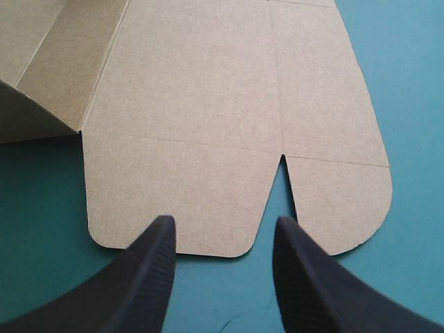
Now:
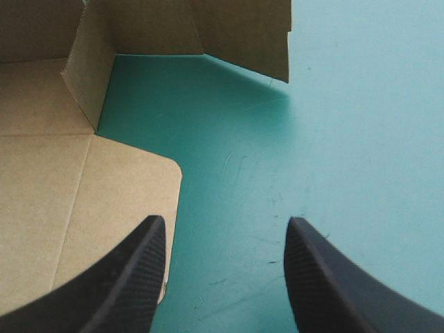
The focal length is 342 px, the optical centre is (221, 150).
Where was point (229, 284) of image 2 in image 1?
hidden
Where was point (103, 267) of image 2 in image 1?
on the gripper
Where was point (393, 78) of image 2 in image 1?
[309, 87]
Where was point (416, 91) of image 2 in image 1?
[326, 97]
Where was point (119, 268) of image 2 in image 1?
on the gripper
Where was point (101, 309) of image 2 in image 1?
on the gripper
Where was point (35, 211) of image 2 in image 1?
out of view
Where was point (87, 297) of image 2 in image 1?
on the gripper
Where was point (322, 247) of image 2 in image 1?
on the gripper
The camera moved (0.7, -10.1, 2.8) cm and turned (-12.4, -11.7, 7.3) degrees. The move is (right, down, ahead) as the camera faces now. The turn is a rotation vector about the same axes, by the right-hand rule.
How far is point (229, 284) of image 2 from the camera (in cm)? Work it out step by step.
Same point in image 1: hidden, so can't triangulate
Estimated depth ≈ 24.9 cm
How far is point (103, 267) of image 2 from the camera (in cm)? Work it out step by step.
Same point in image 1: it moves with the camera, so can't triangulate
Estimated depth ≈ 8.4 cm
